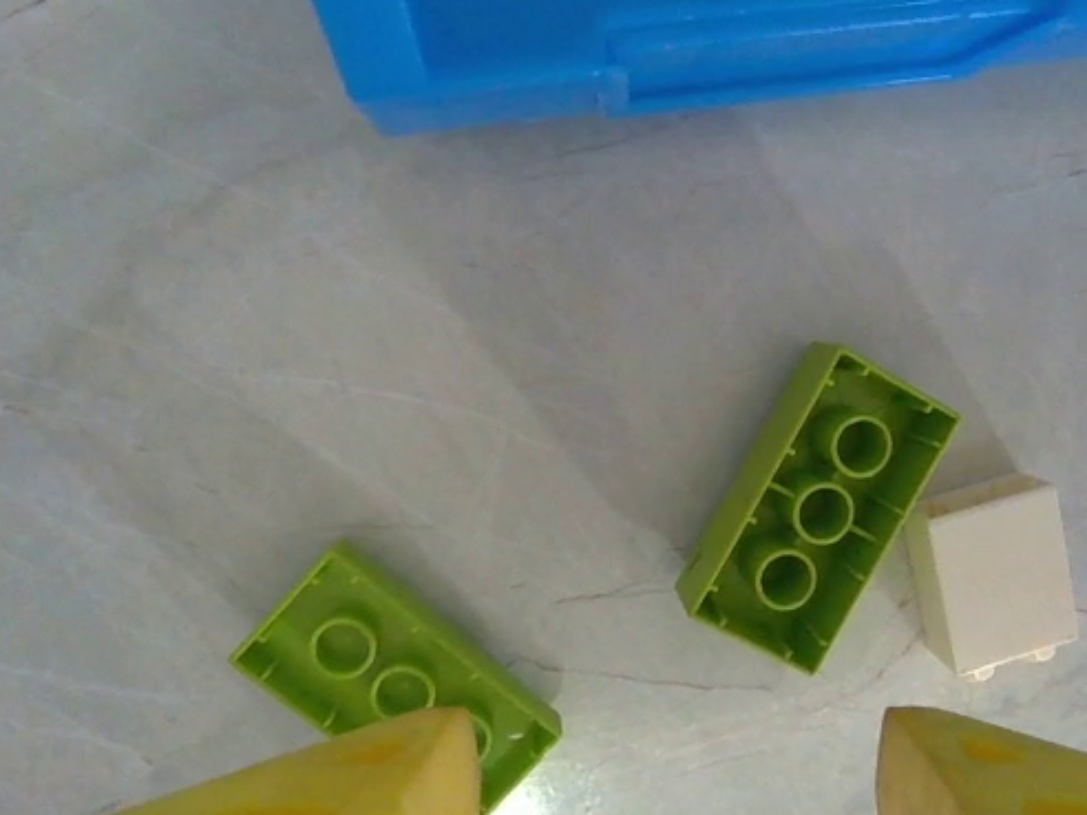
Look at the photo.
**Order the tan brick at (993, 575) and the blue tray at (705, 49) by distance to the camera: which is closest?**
The blue tray

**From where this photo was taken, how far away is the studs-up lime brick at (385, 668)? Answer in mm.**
180 millimeters

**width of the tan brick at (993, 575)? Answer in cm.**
3.5 centimeters

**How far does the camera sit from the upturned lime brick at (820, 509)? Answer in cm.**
18.7 centimeters

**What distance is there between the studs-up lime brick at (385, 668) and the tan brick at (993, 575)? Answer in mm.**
134 millimeters

